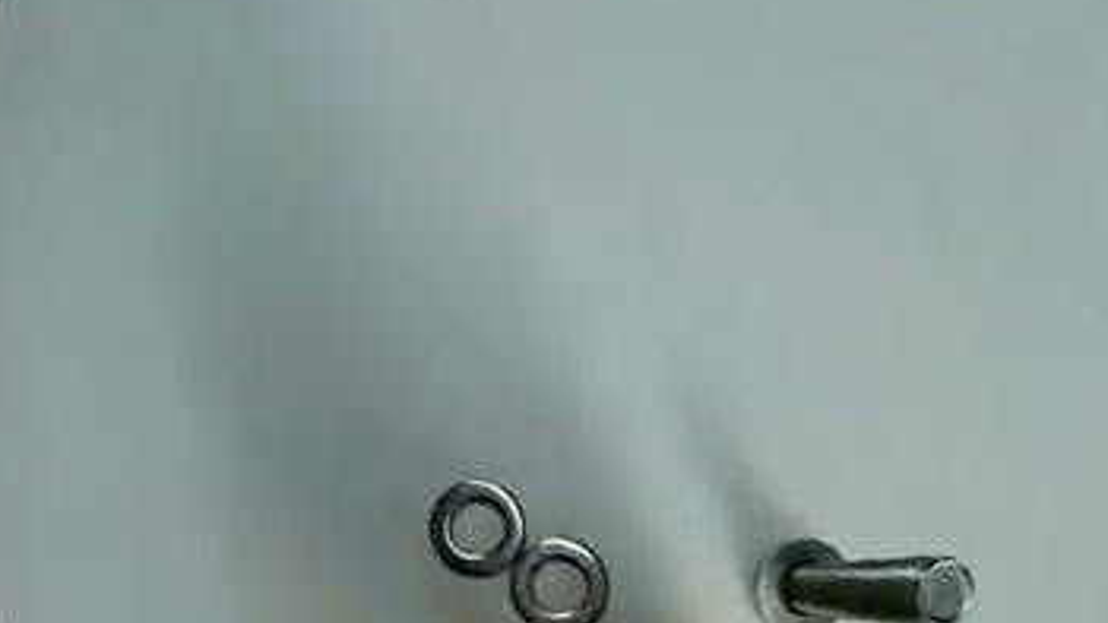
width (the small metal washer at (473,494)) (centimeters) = 1.9
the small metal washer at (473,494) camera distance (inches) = 5.3
